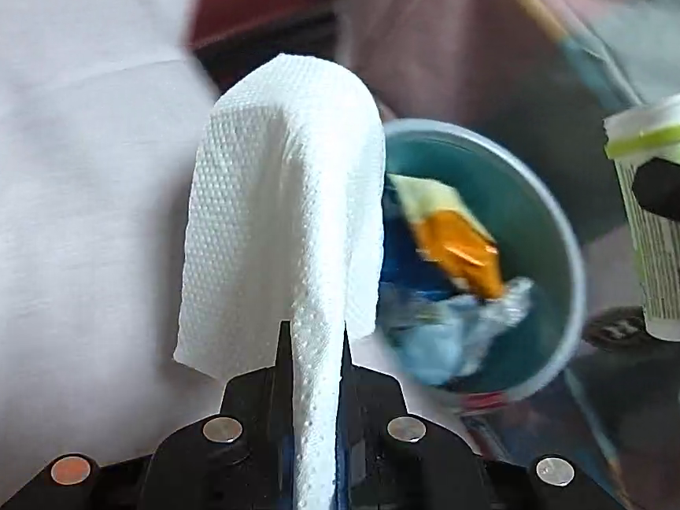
Sweeping your eyes across from the left edge, would the yellow snack wrapper be seen before or after the midpoint? Format: JSON
Answer: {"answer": "after"}
Which edge of the photo, left or right, is the yellow snack wrapper nearer to? Format: JSON
Answer: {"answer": "right"}
